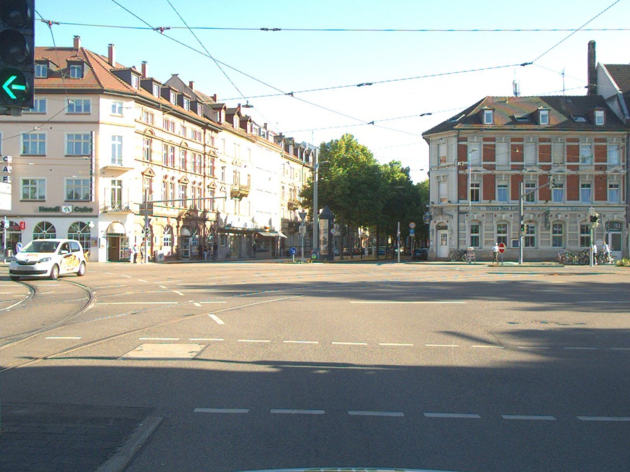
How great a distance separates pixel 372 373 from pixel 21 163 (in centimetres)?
5583

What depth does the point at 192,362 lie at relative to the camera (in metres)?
7.53

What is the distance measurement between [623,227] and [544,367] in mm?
54805

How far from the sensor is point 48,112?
55980 millimetres

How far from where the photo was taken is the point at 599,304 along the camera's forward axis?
1546cm

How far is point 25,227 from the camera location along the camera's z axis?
55832 mm

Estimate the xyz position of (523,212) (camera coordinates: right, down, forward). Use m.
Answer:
(18.56, -2.01, 56.42)

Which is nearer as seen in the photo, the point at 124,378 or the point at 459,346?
the point at 124,378

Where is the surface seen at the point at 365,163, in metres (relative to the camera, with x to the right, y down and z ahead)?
(5.45, -7.52, 68.81)

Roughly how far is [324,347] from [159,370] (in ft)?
8.66

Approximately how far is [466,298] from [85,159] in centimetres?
4678

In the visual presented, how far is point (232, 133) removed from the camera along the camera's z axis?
79.0 m

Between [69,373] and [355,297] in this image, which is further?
[355,297]

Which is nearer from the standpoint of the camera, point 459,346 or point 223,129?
point 459,346

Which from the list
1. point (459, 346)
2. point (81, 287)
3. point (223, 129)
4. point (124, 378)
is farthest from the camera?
point (223, 129)

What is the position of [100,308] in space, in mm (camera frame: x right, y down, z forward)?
(-4648, 1495, 13861)

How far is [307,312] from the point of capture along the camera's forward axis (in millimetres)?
12989

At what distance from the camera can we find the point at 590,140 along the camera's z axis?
186 feet

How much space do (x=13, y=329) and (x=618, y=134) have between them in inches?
2256

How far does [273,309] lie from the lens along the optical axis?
1351 cm

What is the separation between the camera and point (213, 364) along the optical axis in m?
7.44

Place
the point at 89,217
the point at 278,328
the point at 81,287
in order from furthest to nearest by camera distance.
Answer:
the point at 89,217
the point at 81,287
the point at 278,328

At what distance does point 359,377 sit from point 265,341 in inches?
97.5
